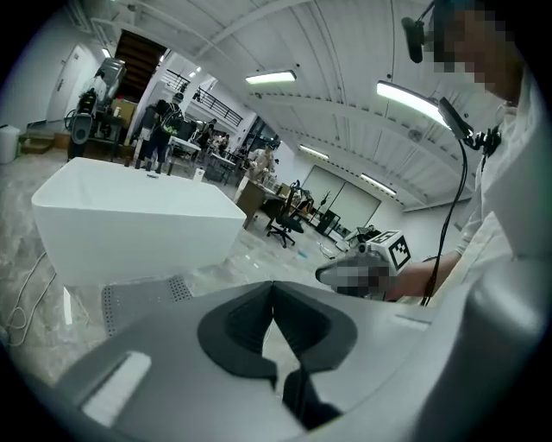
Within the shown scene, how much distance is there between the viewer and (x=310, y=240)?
379.0 centimetres

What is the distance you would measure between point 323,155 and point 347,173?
1.246 m

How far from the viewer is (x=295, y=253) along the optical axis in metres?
2.447

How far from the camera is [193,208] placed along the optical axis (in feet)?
2.648

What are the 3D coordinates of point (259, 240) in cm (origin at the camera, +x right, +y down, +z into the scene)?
(-25.3, 35.1, 215.1)

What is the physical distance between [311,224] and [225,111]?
24.120ft

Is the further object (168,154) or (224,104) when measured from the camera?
(224,104)

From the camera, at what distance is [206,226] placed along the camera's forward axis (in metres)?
0.870

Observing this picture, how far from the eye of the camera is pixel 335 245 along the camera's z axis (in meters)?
4.925

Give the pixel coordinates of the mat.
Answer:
(142, 298)

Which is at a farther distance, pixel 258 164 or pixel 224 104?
pixel 224 104

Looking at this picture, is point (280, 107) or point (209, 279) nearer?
point (209, 279)

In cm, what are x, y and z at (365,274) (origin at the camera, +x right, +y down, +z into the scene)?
(16.7, 10.0, 20.0)

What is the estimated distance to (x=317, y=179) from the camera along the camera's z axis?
16.090ft

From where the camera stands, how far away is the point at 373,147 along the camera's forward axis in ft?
7.916

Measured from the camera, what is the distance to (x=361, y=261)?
21.8cm

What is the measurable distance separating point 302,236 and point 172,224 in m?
3.368

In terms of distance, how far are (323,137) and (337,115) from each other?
4.636ft
